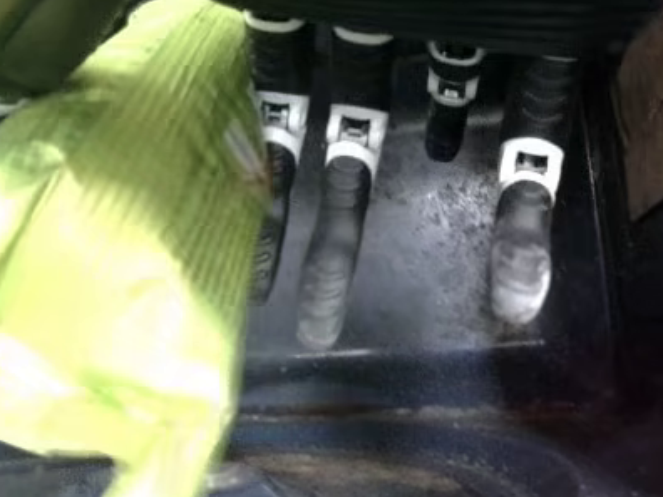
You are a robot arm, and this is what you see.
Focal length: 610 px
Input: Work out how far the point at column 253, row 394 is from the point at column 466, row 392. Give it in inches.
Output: 4.6 in
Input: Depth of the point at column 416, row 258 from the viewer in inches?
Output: 12.9 in
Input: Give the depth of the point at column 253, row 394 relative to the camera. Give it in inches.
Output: 13.3 in
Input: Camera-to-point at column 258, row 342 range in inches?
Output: 13.6 in
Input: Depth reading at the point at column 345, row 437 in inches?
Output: 11.0 in
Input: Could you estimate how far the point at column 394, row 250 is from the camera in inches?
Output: 13.0 in
